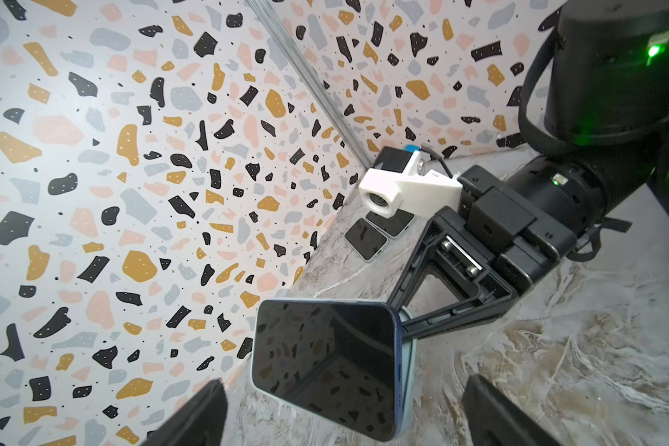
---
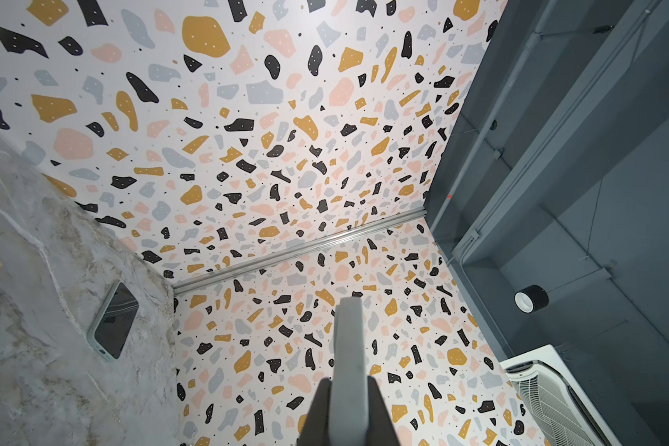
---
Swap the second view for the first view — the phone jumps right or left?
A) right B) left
A) right
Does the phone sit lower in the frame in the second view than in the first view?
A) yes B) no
A) yes
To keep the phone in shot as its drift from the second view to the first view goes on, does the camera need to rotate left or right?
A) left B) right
B) right
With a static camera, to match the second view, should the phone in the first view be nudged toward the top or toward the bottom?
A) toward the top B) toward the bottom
B) toward the bottom
